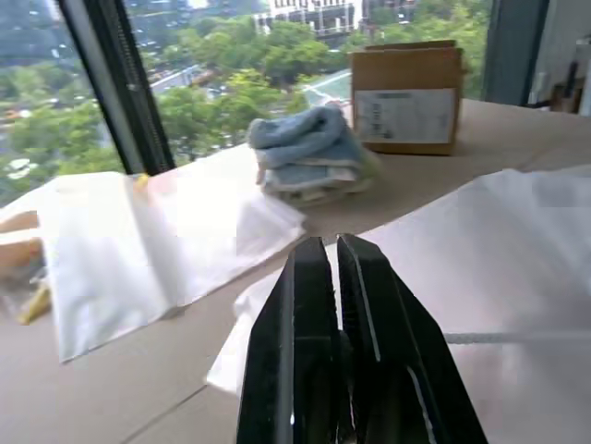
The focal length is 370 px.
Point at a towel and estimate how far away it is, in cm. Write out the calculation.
Position in the image: (312, 161)
Edge pixels: (258, 167), (361, 146)
Size in pixels = √((361 - 258)² + (167 - 146)²) = 105 px
Physical size ≈ 12.2 cm
Distance = focal length · physical size / size in pixels = 370 · 12.2 / 105 = 43.0 cm
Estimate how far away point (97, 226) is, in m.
0.34
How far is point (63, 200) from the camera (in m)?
0.35
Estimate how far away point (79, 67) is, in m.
0.76
